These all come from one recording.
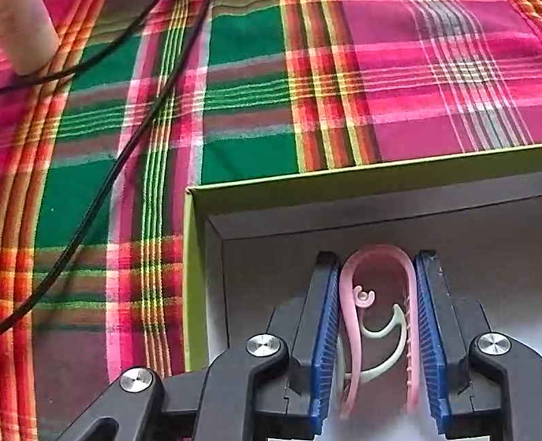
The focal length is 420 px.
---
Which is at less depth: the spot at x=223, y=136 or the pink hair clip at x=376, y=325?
The pink hair clip at x=376, y=325
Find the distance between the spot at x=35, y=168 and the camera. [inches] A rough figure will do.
7 in
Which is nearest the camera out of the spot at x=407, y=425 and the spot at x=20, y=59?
The spot at x=407, y=425
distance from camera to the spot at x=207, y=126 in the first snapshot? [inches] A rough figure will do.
7 in
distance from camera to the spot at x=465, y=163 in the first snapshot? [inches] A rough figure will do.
4 in
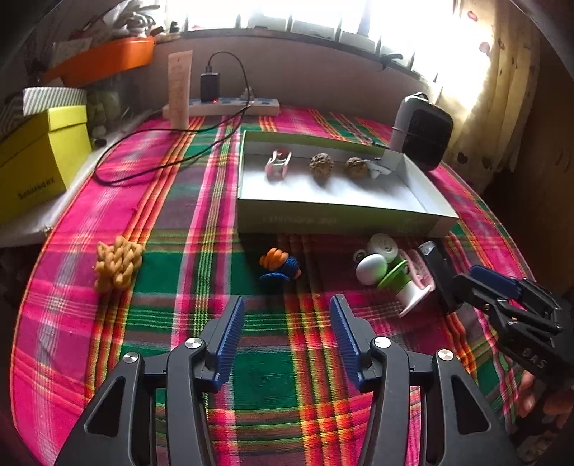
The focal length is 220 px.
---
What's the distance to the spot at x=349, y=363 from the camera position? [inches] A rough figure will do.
3 in
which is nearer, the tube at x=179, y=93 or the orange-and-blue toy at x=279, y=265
The orange-and-blue toy
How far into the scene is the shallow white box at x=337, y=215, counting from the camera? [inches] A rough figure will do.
7 in
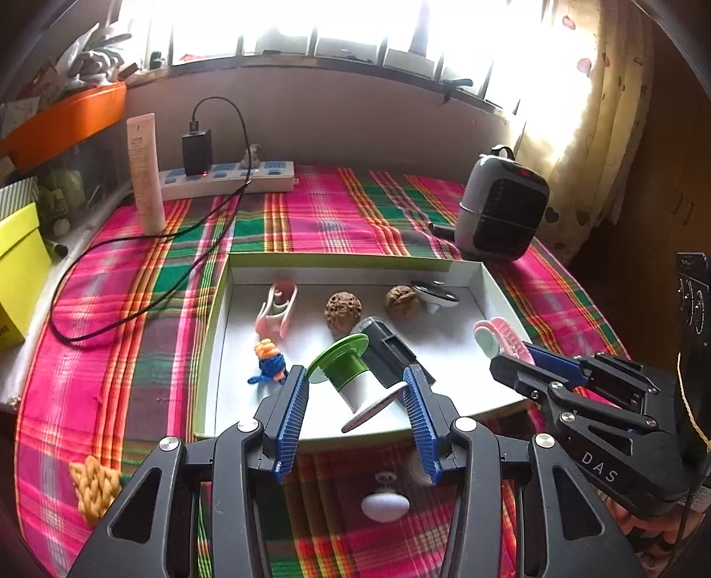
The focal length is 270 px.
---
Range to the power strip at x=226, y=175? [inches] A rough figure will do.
13 in
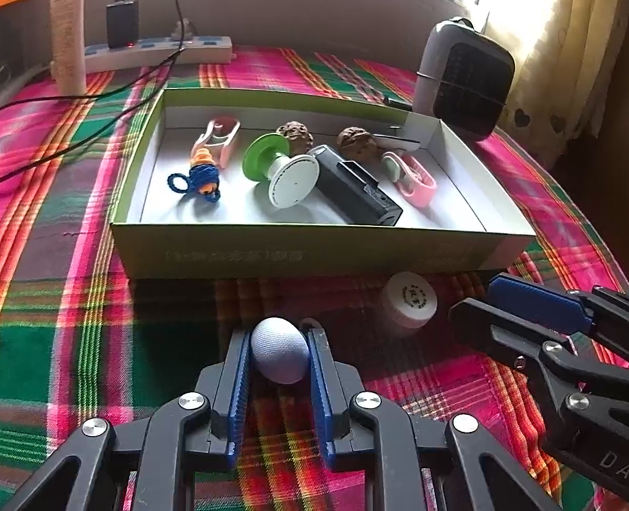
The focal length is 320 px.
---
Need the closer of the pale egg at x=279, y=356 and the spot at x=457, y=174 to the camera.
The pale egg at x=279, y=356
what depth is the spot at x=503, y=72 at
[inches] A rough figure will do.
11 in
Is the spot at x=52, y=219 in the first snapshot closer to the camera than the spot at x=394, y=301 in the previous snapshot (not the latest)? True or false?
True
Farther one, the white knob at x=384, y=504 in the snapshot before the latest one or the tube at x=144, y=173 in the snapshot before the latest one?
The tube
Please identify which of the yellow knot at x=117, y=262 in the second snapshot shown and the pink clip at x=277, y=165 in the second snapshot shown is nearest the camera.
The yellow knot
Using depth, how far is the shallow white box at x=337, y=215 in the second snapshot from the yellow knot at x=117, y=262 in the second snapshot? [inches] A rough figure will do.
7 in
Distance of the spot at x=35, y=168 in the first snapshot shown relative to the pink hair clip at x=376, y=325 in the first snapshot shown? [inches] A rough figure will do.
6 in
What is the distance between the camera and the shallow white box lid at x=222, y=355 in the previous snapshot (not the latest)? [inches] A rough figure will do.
7 in
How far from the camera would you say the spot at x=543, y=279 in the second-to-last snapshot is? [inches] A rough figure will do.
13 in
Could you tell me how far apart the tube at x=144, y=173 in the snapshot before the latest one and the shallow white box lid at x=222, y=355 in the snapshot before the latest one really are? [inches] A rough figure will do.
9 in
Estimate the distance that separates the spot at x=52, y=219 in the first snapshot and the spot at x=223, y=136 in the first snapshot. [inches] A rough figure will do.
3 in
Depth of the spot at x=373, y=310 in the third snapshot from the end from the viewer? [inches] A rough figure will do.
6 in
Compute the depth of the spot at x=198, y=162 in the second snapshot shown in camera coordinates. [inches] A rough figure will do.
10 in
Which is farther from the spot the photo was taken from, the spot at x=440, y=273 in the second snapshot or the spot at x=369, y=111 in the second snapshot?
The spot at x=369, y=111 in the second snapshot
